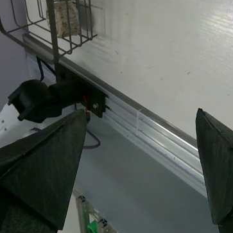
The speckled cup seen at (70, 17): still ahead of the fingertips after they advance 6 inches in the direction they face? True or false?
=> true
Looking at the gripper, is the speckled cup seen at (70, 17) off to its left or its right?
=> Left!
